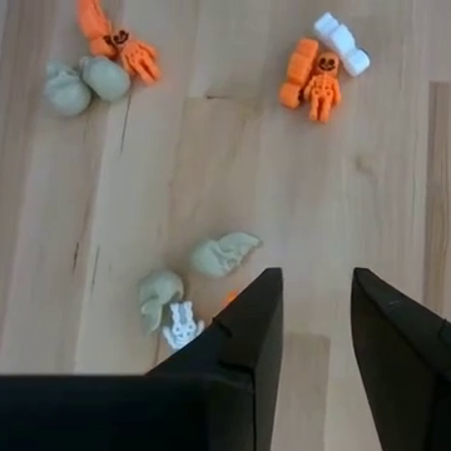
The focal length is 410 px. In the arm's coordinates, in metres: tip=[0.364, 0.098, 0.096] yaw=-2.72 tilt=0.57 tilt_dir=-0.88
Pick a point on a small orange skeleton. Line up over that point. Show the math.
Small orange skeleton: at (322, 89)
Going straight down, the gripper lands at: (339, 296)
Offset right in the picture ≈ -0.006 m
Offset up in the picture ≈ 0.104 m
Picture right, in the arm's axes = (cos(yaw), sin(yaw)) = (cos(-2.72), sin(-2.72)) = (-0.912, -0.409)
Picture up, in the arm's axes = (-sin(yaw), cos(yaw)) = (0.409, -0.912)
Move = offset right × picture right + offset up × picture up = -0.006 × (-0.912, -0.409) + 0.104 × (0.409, -0.912) = (0.048, -0.092) m
New position = tip + move = (0.364, 0.098) + (0.048, -0.092) = (0.412, 0.006) m
Distance to move = √(0.048² + (-0.092)²) = 0.104 m
Lined up to begin with (within 0.02 m)? 0.104 ≥ 0.02, so no
